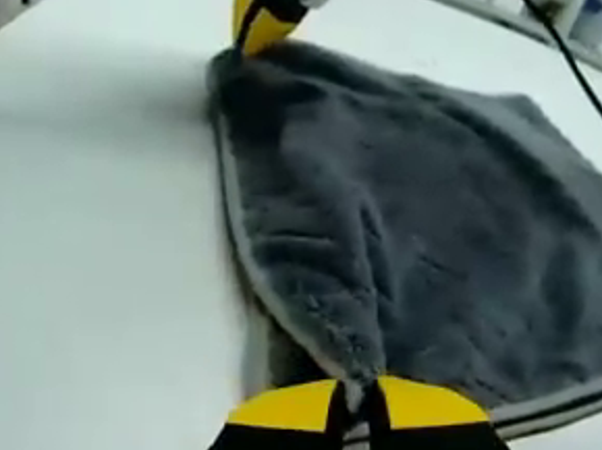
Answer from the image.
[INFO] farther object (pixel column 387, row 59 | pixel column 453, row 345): pixel column 387, row 59
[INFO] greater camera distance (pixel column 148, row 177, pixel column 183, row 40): pixel column 183, row 40
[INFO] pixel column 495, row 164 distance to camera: 28 centimeters
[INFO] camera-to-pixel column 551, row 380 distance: 16 centimeters
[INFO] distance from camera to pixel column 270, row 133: 24 centimeters
